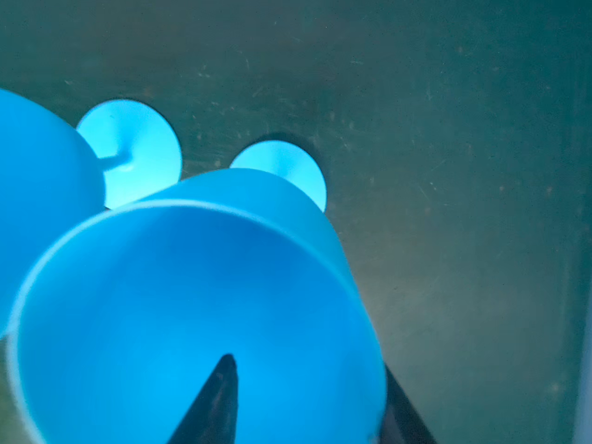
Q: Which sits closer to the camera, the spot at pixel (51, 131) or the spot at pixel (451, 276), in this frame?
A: the spot at pixel (51, 131)
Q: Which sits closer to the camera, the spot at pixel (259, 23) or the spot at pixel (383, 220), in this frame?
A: the spot at pixel (259, 23)
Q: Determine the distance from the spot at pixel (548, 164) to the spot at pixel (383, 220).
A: 0.132 metres
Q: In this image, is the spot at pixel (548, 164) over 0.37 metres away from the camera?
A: no
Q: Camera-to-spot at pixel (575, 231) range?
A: 0.256 metres
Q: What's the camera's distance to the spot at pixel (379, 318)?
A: 0.268 metres
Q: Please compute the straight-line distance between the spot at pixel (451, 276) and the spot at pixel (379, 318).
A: 0.066 metres
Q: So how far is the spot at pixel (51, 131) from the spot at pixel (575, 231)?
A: 0.344 metres
